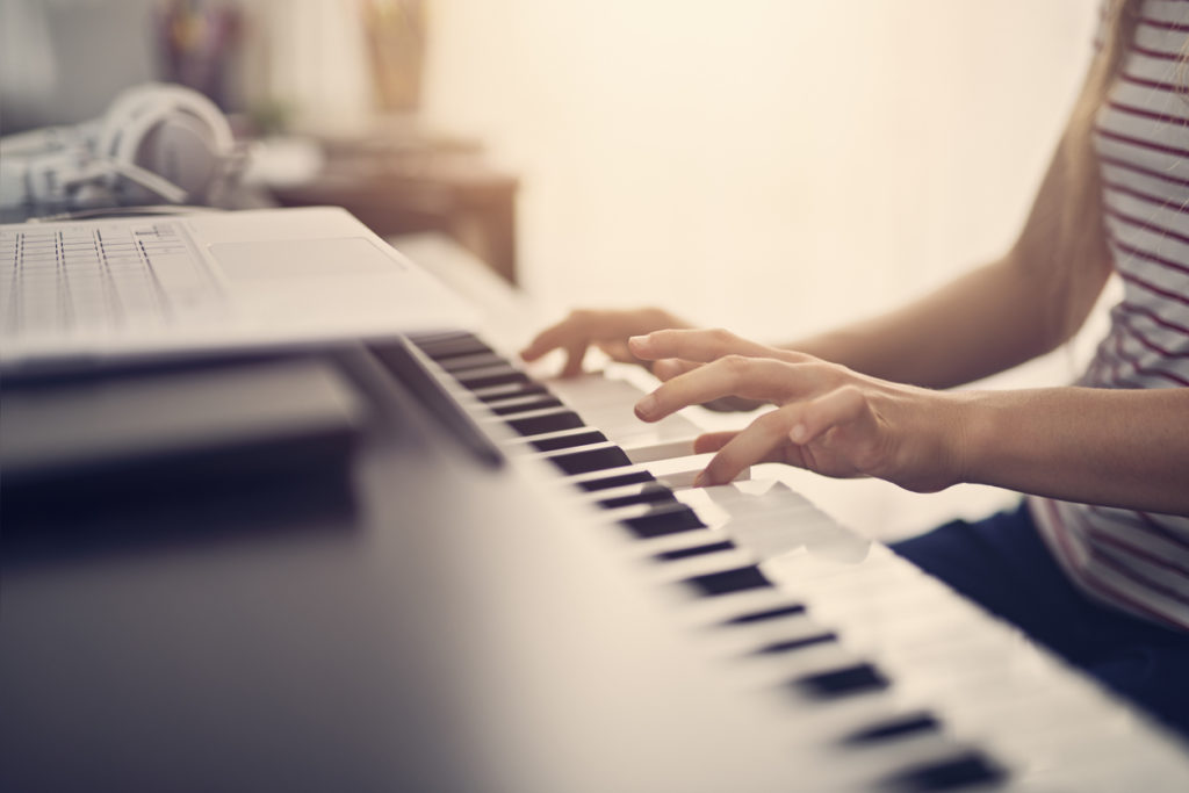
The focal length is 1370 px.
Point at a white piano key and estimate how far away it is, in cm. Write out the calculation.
Pixel: (656, 449)
Edges: (625, 451), (692, 447)
Size in pixels = sqrt((692 - 625)^2 + (451 - 447)^2) = 67 px
Real size ≈ 4.3 cm
Depth = focal length * real size / size in pixels = 1370 * 4.3 / 67 = 87.9 cm
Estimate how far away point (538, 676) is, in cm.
65.6
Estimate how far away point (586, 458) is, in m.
0.847
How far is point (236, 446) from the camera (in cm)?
80.5
